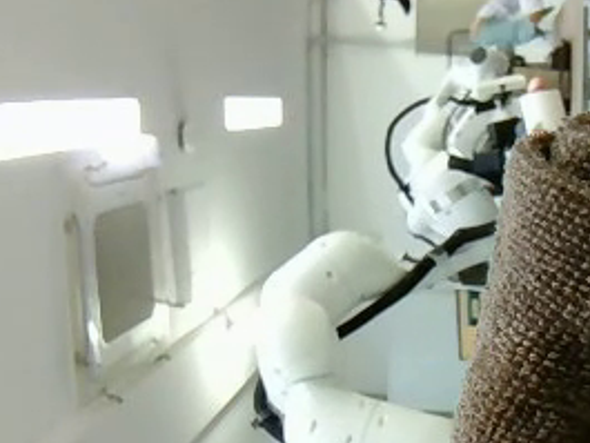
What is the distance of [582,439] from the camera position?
103mm

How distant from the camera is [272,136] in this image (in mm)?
5130

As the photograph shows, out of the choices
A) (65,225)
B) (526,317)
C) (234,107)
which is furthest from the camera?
(234,107)

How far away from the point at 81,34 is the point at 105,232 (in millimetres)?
756

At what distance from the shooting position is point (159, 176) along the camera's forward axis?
3.587 m

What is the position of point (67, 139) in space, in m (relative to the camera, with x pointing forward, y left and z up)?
(2.836, 0.818, 0.298)

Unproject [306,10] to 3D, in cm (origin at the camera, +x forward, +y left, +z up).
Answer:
(563.9, -4.4, 149.1)

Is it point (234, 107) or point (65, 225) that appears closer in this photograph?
point (65, 225)

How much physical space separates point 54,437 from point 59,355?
0.927 feet

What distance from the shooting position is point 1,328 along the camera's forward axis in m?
2.421

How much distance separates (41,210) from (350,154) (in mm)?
3414

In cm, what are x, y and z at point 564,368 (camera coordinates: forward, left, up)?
(10.2, -3.5, -1.9)

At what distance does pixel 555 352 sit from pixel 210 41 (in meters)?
4.198

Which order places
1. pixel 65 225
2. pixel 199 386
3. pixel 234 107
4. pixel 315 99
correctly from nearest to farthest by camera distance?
1. pixel 65 225
2. pixel 199 386
3. pixel 234 107
4. pixel 315 99

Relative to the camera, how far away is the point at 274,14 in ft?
16.838

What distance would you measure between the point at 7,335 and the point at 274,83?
3.048 metres

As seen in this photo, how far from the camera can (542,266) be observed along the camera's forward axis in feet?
0.345

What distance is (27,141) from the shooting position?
102.08 inches

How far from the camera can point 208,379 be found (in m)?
4.069

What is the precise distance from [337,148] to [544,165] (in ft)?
18.907

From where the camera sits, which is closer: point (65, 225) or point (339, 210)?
point (65, 225)

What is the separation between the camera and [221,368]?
4.284 m

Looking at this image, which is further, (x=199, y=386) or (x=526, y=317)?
(x=199, y=386)
